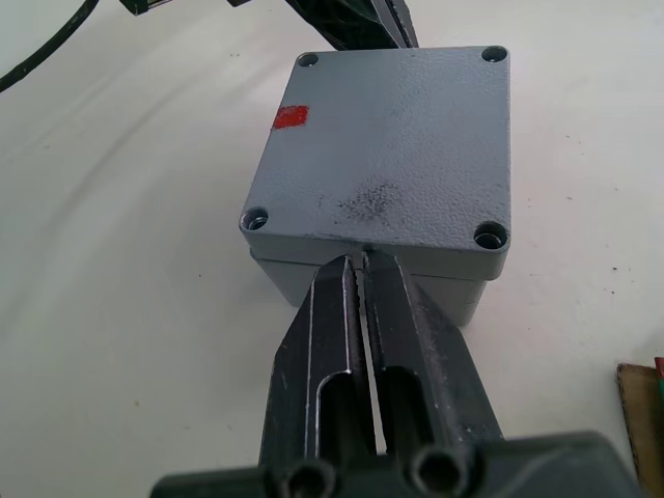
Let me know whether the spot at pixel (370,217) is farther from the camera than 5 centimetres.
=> yes
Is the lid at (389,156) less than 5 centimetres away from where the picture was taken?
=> no
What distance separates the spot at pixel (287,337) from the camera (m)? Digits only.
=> 0.080
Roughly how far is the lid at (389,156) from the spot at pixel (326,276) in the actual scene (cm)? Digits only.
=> 3.7
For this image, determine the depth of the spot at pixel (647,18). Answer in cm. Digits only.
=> 20.9
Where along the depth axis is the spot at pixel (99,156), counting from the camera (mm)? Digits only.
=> 205
